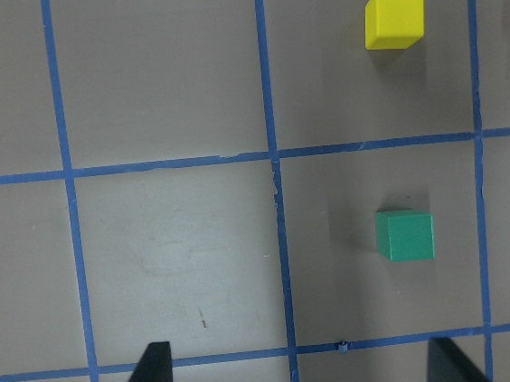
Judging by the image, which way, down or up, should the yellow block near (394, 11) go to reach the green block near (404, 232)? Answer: down
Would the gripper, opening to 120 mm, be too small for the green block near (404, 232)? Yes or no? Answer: No
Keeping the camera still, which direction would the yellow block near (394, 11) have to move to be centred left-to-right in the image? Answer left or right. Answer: left
